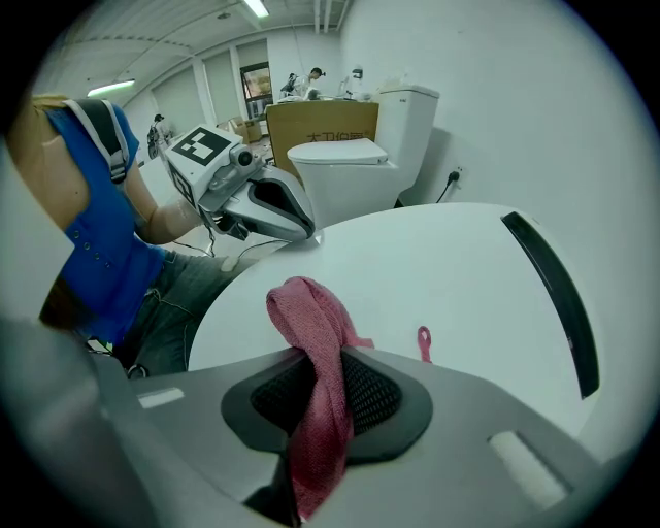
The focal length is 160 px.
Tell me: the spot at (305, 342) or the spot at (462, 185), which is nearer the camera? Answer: the spot at (305, 342)
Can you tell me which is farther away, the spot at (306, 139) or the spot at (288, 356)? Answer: the spot at (306, 139)
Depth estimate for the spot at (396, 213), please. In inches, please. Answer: 8.1 inches
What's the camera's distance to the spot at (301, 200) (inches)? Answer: 6.8 inches
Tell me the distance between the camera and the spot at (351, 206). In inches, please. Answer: 28.8 inches
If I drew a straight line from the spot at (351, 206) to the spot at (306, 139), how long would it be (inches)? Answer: 22.1 inches
